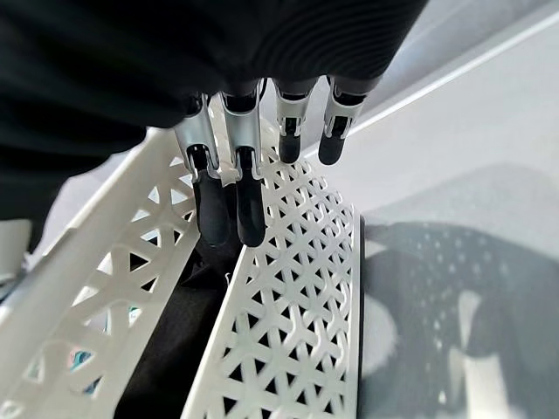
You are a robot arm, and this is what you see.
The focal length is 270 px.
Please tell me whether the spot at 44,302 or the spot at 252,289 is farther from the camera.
spot at 252,289
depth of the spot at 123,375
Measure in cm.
9.3
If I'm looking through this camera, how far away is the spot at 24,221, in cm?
6.3
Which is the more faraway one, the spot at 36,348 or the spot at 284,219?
spot at 284,219
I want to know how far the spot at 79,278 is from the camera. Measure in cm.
8.4
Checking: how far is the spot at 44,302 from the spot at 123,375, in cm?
3.7
